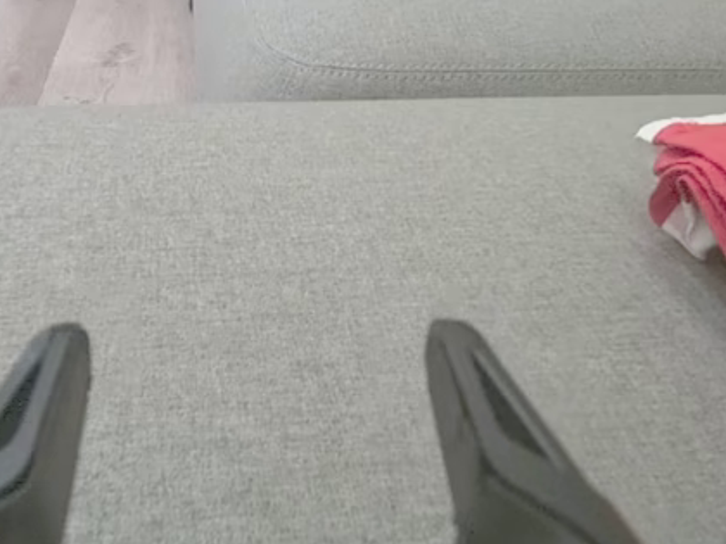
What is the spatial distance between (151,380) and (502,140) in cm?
21.3

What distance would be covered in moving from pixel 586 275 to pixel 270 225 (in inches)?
4.04

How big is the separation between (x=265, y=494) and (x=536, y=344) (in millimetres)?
93

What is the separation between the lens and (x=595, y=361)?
23.9cm

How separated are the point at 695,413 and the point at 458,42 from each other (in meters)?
0.435

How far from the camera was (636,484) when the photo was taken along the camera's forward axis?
8.02 inches

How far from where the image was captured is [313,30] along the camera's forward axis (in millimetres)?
622

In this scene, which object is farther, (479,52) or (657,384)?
(479,52)

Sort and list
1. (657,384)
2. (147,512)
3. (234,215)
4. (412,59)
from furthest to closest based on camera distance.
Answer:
(412,59) > (234,215) > (657,384) > (147,512)

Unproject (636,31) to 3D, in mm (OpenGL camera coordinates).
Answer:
(199, 176, -649)

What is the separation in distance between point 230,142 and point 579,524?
11.66 inches

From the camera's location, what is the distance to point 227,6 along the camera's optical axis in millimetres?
769

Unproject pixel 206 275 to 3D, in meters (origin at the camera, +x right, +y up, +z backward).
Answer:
(-0.048, -0.001, -0.256)

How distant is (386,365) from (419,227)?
7.7 centimetres

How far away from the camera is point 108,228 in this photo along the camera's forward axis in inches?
10.84

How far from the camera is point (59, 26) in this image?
1659 millimetres

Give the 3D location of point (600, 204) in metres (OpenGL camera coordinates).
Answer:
(0.085, 0.024, -0.317)

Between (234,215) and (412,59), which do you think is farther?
(412,59)

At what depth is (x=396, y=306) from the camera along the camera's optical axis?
251 mm

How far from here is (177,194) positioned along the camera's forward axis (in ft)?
0.991

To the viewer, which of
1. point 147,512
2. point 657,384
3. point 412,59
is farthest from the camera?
point 412,59

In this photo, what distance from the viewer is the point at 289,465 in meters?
0.196
